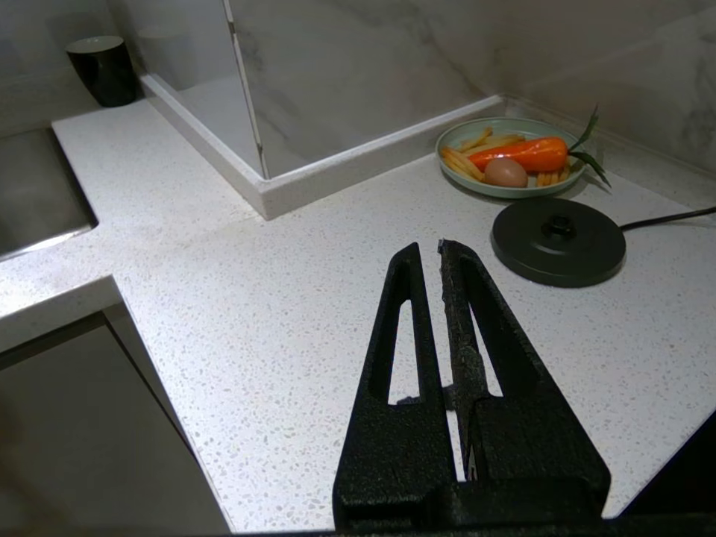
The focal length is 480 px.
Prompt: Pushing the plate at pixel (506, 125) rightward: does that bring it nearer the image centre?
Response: no

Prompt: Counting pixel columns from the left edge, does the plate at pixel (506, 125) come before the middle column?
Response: no

